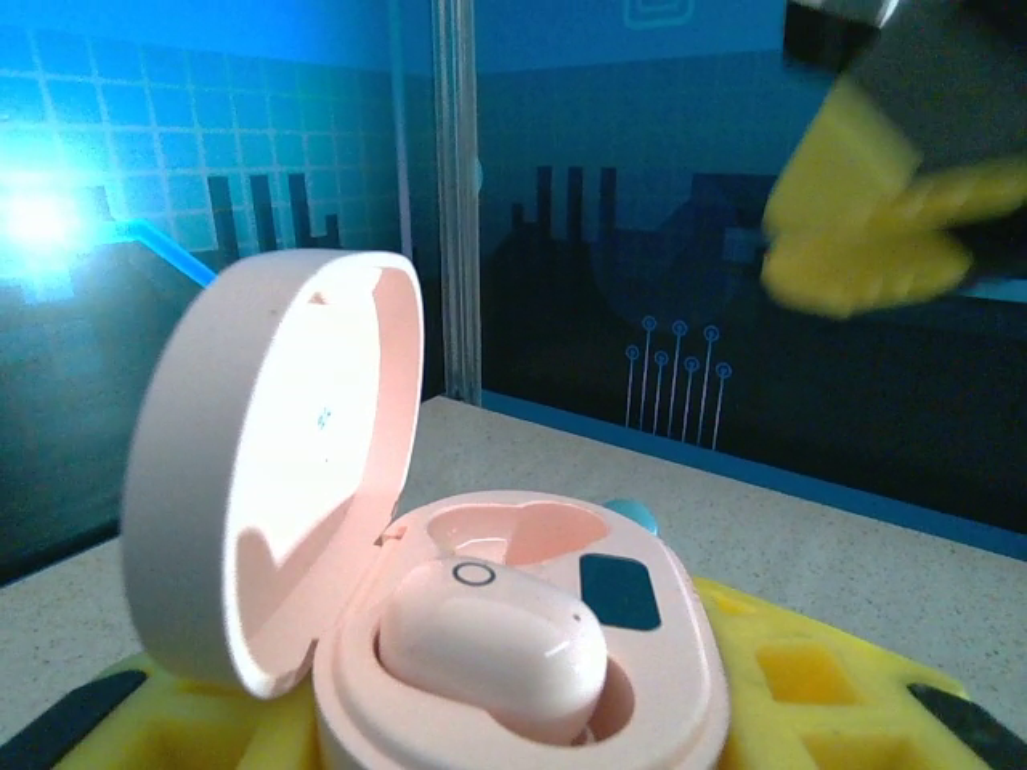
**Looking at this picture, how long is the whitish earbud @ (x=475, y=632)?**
2.1 cm

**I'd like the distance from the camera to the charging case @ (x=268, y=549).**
6.7 cm

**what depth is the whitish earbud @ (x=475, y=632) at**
5.5 cm

